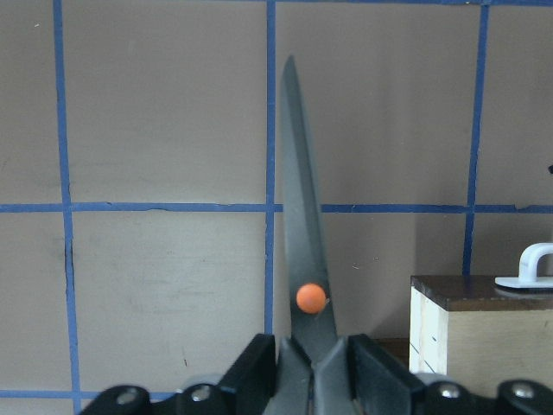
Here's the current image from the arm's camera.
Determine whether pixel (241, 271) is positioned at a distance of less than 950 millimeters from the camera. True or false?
true
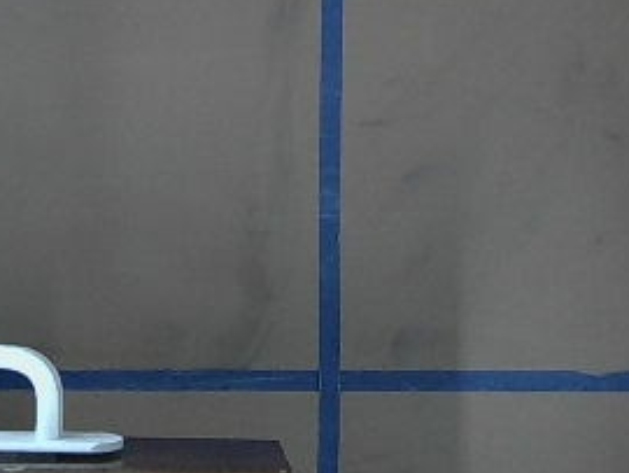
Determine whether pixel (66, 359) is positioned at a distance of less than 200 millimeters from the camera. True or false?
false
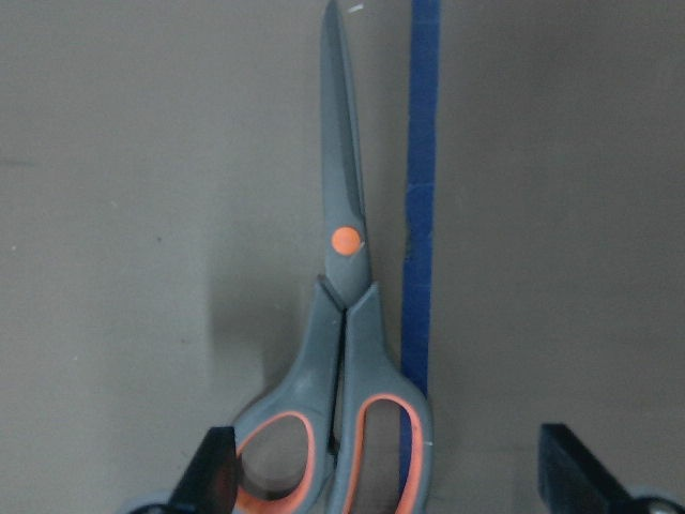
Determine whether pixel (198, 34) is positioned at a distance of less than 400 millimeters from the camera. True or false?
true
